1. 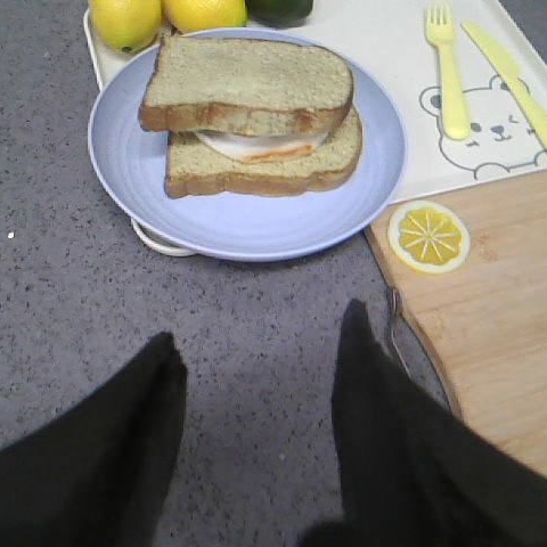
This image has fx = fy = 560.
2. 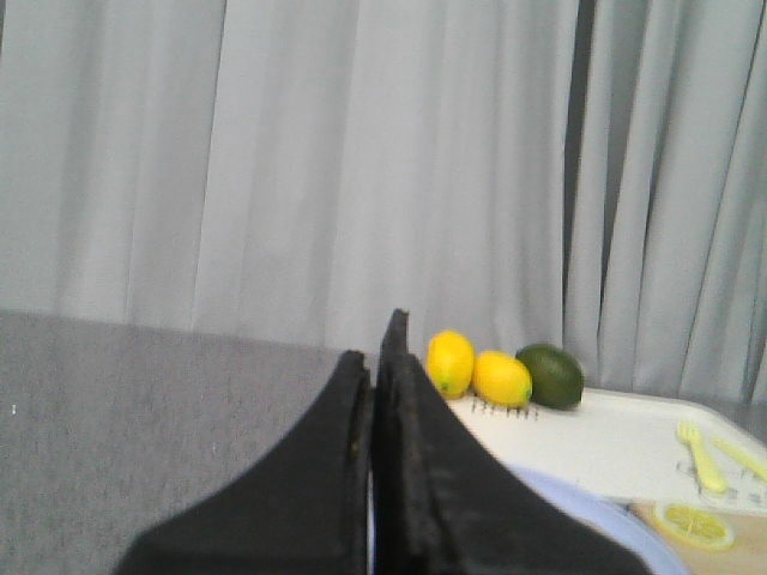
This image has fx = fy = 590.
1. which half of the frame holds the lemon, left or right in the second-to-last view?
right
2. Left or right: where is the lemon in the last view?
right
